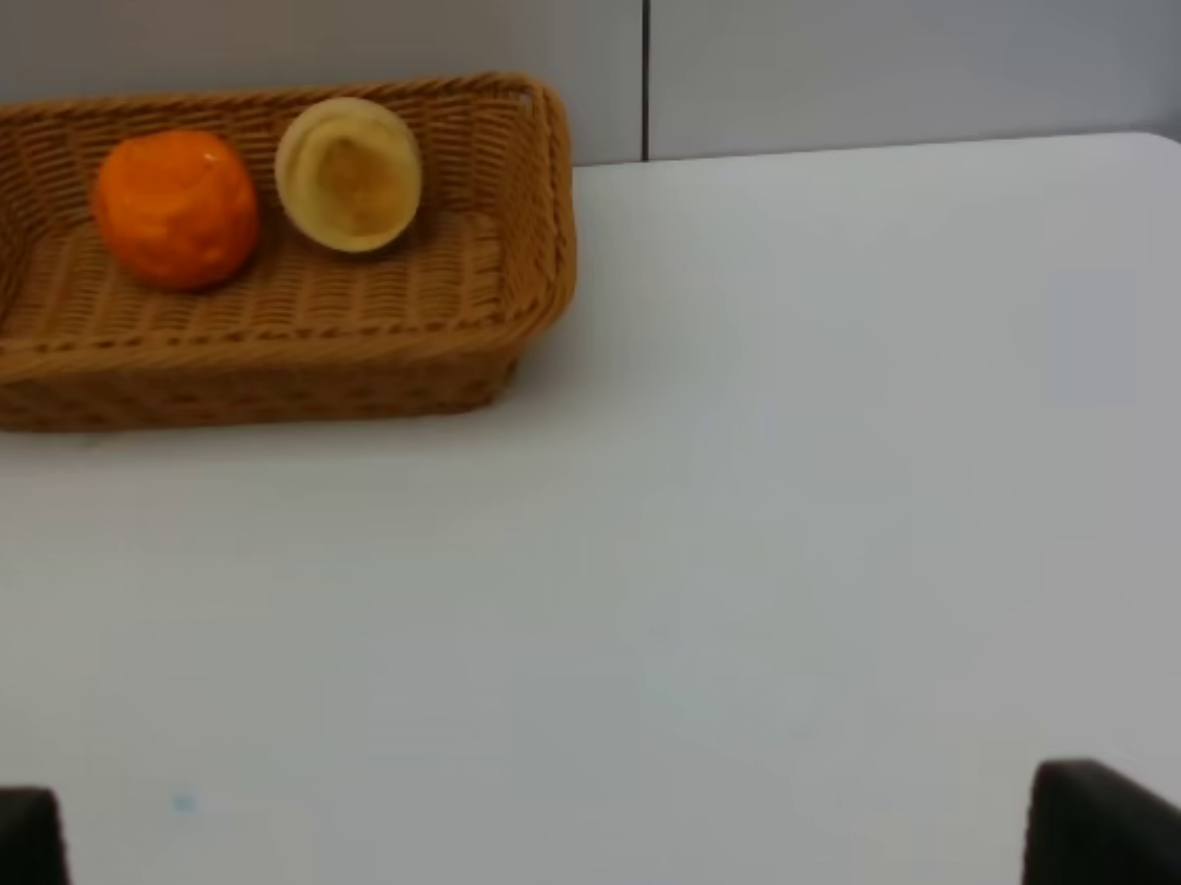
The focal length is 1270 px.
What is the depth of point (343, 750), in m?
0.424
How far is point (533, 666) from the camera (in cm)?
44.3
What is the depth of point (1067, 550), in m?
0.463
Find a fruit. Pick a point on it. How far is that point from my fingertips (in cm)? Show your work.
Where the fingertips would meet: at (550, 842), depth ≈ 12.0 cm
Fruit: at (178, 220), depth ≈ 54.7 cm
Forward = object depth − fingertip depth = 54.7 − 12.0 = 42.7 cm
Right of the fingertips ≈ -14.2 cm
Down from the fingertips ≈ -15.7 cm
Straight-line distance = √(forward² + right² + down²) = √(42.7² + (-14.2)² + (-15.7)²) = 47.7 cm
